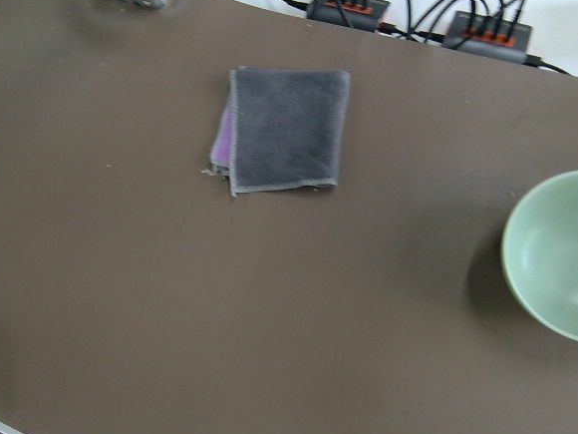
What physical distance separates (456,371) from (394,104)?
0.837 feet

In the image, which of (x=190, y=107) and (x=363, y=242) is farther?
(x=190, y=107)

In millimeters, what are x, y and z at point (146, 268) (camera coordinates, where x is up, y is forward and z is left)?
(-52, 460, 142)

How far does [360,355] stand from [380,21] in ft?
1.29

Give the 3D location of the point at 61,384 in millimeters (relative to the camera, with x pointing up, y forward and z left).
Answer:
(-163, 446, 221)

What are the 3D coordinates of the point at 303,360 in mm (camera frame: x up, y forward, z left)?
(-129, 414, -13)

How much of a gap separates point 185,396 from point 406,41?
0.41m

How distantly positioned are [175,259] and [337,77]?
0.24 meters

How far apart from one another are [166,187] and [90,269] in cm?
11.4

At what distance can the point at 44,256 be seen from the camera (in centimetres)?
48.3

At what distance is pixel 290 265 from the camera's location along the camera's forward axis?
1.431 feet

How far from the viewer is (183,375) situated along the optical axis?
42.8 cm

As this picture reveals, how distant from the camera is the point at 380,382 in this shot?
39.8cm

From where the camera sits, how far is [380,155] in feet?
1.47

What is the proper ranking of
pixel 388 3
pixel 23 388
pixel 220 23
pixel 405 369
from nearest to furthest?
pixel 405 369, pixel 23 388, pixel 220 23, pixel 388 3

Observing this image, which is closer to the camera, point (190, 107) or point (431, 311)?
point (431, 311)

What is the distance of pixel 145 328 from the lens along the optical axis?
445 mm

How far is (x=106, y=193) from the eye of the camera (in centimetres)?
48.8

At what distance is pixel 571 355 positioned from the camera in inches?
14.85

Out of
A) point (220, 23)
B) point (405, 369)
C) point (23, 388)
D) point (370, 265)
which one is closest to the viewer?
point (405, 369)

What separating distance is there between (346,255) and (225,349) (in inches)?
5.60

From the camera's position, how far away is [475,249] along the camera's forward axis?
41.0 centimetres

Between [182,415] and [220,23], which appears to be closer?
[182,415]
